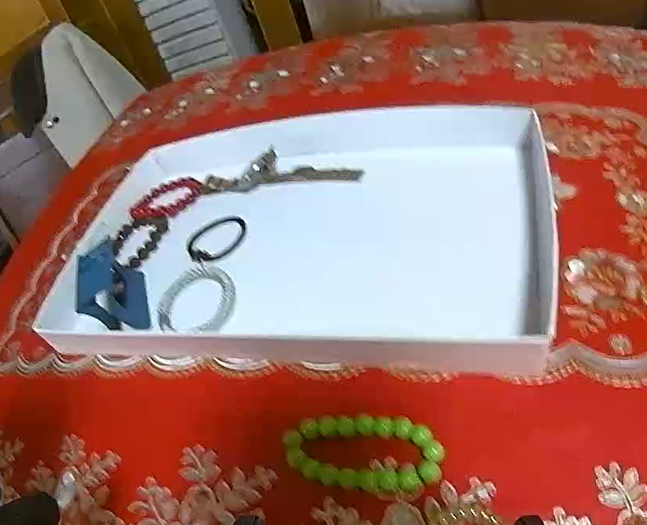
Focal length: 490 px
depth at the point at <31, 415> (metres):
0.297
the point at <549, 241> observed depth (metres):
0.238
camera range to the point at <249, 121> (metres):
0.493
